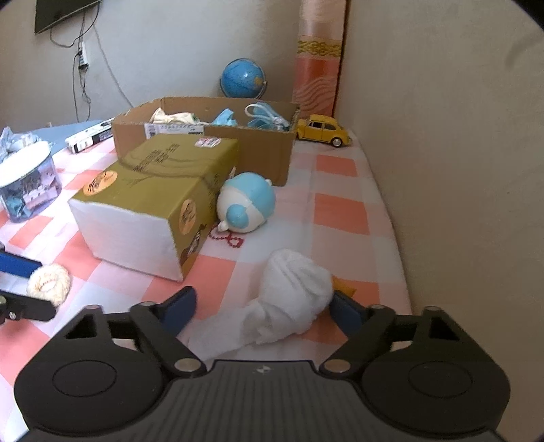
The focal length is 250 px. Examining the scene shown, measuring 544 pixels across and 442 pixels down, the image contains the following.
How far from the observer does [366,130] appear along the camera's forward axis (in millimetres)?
383

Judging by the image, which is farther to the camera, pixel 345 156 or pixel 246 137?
pixel 345 156

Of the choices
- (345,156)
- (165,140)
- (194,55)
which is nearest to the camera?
(165,140)

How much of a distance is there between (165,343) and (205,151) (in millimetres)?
170

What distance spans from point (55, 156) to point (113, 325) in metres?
0.488

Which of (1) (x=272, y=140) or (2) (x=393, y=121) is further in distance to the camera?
(2) (x=393, y=121)

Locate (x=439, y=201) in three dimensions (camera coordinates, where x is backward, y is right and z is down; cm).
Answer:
(-16.0, 13.6, -2.4)

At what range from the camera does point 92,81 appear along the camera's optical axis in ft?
3.652

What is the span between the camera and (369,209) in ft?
0.833

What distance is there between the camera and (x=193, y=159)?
0.611ft

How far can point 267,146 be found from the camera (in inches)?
9.61

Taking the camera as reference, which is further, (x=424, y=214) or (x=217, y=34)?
(x=217, y=34)

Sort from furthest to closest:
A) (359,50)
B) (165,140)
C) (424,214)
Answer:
(359,50), (165,140), (424,214)

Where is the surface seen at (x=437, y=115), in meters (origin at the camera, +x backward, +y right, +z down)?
(-0.162, 0.149, -0.100)

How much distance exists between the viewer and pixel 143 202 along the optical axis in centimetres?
14.4

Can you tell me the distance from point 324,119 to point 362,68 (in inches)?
7.47

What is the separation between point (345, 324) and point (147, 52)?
5.023 ft

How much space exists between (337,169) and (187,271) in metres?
0.238

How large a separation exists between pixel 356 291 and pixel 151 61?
1483 mm

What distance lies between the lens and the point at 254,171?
265 millimetres

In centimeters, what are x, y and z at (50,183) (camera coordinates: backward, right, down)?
(-23.5, -27.3, -6.4)

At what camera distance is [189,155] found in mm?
192

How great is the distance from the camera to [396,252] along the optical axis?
0.209 metres
